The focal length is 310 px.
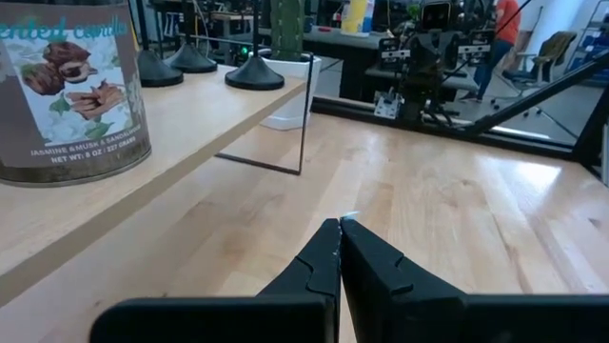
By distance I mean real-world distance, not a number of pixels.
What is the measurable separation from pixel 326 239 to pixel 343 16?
1261mm

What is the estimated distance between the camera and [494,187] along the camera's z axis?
51.4 centimetres

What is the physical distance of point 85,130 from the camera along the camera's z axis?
14.1 centimetres

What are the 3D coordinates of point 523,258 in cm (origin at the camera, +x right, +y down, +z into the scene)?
(25.6, 9.9, 36.0)

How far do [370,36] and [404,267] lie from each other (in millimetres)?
1251

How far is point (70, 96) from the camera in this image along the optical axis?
13.2 cm

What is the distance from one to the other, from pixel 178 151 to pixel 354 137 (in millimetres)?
501

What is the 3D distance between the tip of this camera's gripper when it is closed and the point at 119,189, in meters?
0.109

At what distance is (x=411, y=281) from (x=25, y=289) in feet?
0.423

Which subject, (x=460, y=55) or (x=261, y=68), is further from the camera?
(x=460, y=55)

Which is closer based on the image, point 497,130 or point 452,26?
point 452,26

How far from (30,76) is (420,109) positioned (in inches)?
28.09

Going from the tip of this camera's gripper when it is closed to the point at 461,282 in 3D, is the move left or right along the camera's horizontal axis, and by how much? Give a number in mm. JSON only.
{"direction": "right", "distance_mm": 150}

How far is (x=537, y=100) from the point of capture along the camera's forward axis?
0.638m

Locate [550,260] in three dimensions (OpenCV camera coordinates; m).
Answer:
(0.289, 0.102, 0.361)

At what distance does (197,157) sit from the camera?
195 mm

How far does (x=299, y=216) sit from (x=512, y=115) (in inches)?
22.20

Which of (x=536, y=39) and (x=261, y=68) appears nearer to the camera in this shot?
(x=261, y=68)

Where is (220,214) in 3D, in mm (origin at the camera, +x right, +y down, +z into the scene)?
(-105, 48, 374)

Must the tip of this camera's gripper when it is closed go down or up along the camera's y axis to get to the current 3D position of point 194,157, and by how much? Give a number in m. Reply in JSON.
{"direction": "up", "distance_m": 0.030}

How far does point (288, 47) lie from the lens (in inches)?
23.78

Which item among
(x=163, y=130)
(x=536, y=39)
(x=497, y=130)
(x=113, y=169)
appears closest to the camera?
(x=113, y=169)

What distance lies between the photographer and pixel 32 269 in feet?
0.356

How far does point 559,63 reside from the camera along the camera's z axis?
4220mm

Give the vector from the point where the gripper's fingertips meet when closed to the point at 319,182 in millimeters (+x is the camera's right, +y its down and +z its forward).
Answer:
(9, -8, 362)

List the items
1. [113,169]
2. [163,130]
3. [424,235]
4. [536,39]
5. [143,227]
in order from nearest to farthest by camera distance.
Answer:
[113,169], [163,130], [143,227], [424,235], [536,39]

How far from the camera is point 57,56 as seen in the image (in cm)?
12.3
